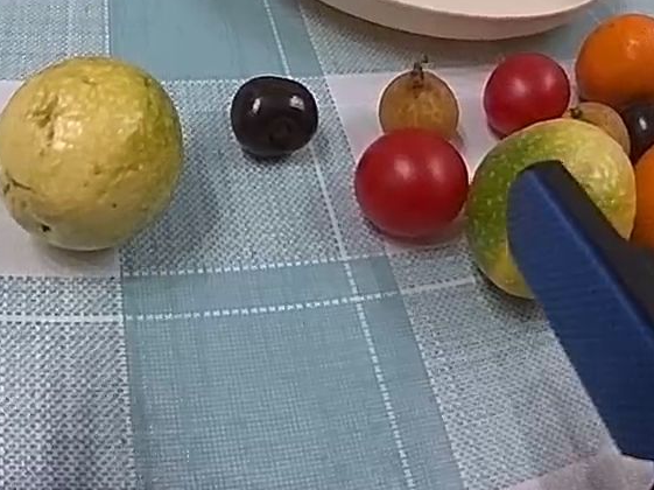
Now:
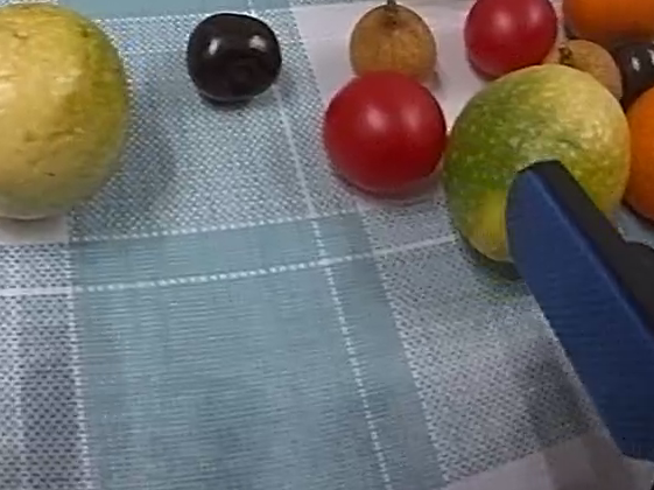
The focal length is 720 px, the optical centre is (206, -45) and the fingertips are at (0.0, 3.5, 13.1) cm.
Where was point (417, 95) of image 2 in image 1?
[442, 149]
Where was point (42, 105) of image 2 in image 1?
[109, 142]
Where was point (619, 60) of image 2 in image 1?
[627, 120]
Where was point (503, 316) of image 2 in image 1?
[519, 350]
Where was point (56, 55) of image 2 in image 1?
[121, 99]
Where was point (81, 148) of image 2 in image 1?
[141, 183]
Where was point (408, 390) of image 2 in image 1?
[433, 414]
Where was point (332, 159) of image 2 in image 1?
[363, 208]
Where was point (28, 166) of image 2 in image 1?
[94, 196]
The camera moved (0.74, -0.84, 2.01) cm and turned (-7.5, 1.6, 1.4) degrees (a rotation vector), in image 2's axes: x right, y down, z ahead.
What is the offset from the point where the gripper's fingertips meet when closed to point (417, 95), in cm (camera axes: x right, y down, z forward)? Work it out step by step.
In image 1: (442, 149)
Lens distortion: too large to triangulate
Estimated depth ≈ 17.0 cm
Right of the camera ≈ 5.2 cm
Down from the camera ≈ 3.5 cm
From the fingertips = (right, down, depth) − fingertips = (5.2, 3.5, 17.0) − (0.0, 3.5, 13.1) = (5.2, 0.0, 3.9) cm
Between the fingers? no
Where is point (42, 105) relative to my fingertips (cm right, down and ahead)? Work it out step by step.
In image 1: (109, 142)
Lens distortion: small
With the camera's turn undone = (109, 142) rotated by (7.5, -1.6, -1.4) degrees = (94, 47)
Parallax in y = 47 − 105 = -58 px
Pixels from centre = 47 − (-45) = 92 px
Depth = (focal length × move down − pixels from centre × move ahead) ÷ parallax = (720 × (-0.84) − 92 × 2.01) ÷ (-58) = (-604.8 − 184.92) ÷ (-58) = -789.72 ÷ (-58) = 13.6 cm
Right of the camera = (x − centre x) × depth ÷ focal length = (42 − 206) × 13.6 ÷ 720 = -3.1 cm
Down from the camera = (y − centre y) × depth ÷ focal length = (105 − (-45)) × 13.6 ÷ 720 = 2.8 cm
From the fingertips = (right, down, depth) − fingertips = (-3.1, 2.8, 13.6) − (0.0, 3.5, 13.1) = (-3.1, -0.7, 0.5) cm
Between the fingers? maybe
